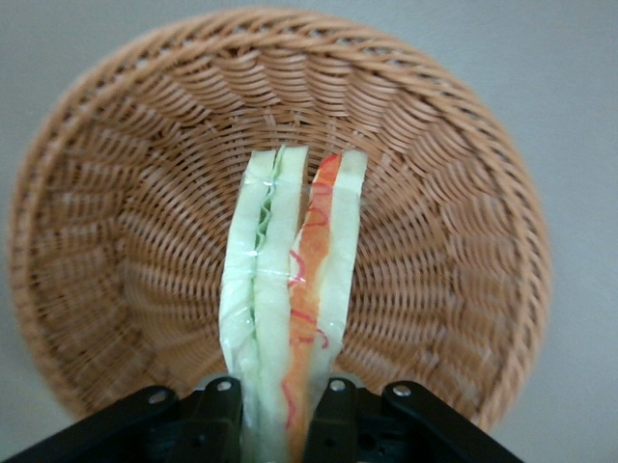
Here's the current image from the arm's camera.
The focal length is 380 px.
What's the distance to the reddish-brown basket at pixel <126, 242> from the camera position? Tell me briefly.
Close to 24.6 cm.

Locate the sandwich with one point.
<291, 280>

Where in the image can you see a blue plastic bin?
I can't spot any blue plastic bin.

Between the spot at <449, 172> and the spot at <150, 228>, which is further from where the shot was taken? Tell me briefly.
Probably the spot at <150, 228>.

